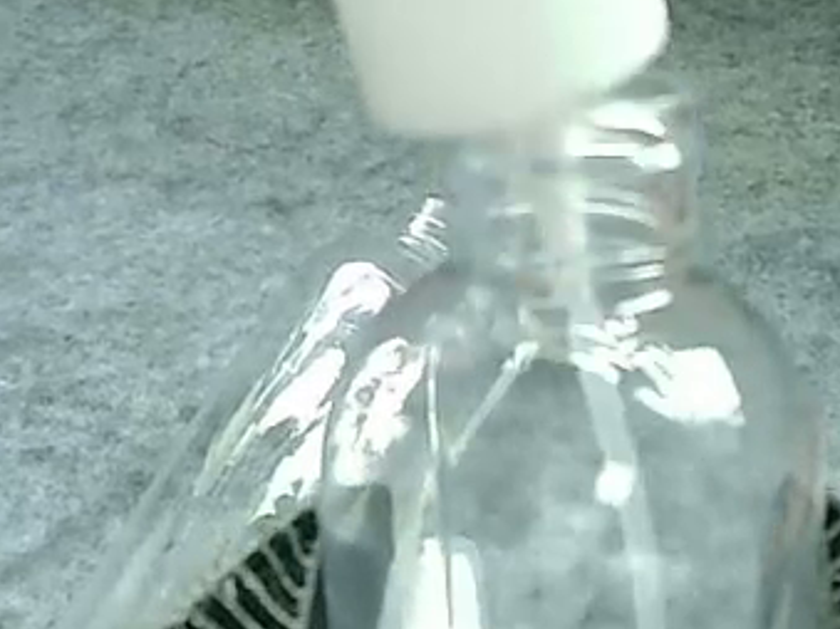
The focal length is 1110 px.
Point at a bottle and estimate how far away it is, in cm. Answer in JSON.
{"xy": [571, 508], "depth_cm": 9.1}
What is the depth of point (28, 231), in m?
0.278
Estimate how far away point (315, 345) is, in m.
0.247
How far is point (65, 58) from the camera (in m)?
0.324
